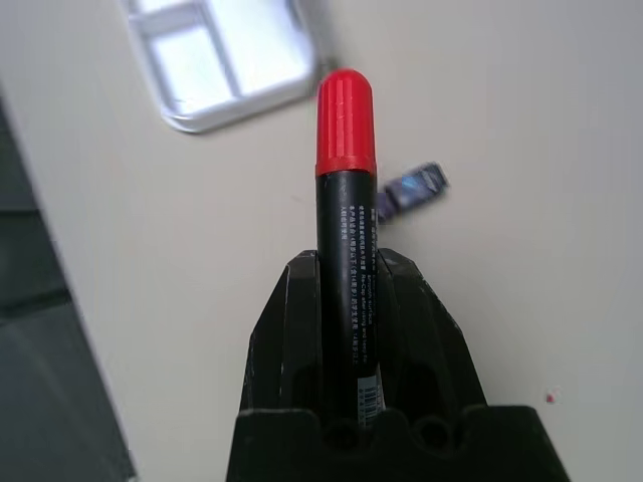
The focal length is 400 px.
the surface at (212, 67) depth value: 212 mm
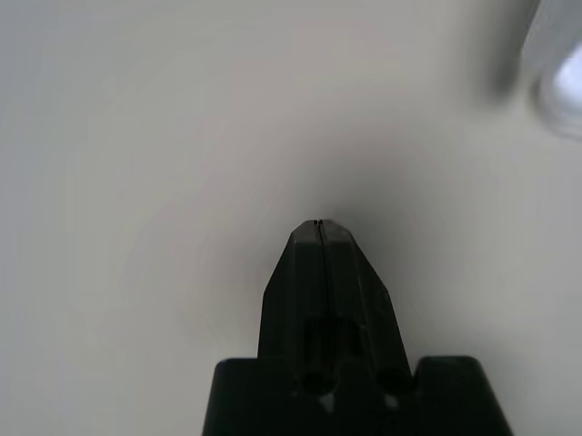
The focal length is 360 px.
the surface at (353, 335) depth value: 75 mm
